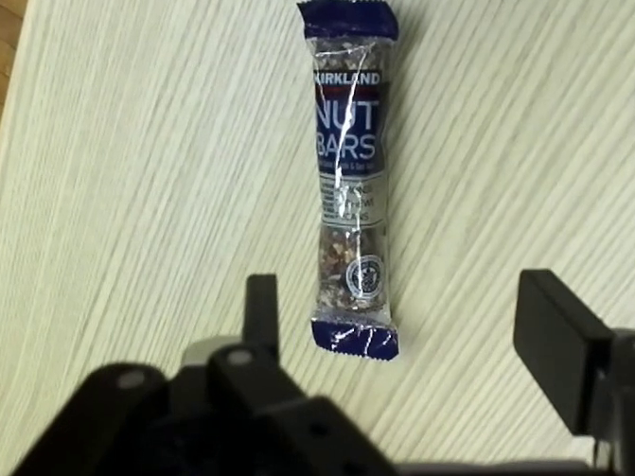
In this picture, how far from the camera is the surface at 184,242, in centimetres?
approximately 37.4 centimetres
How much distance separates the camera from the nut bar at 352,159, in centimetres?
approximately 30.3 centimetres
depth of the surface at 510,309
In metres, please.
approximately 0.318 metres
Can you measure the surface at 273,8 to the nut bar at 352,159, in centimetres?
approximately 8.7 centimetres
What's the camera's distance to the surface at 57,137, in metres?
approximately 0.391 metres
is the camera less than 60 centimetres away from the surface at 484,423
yes
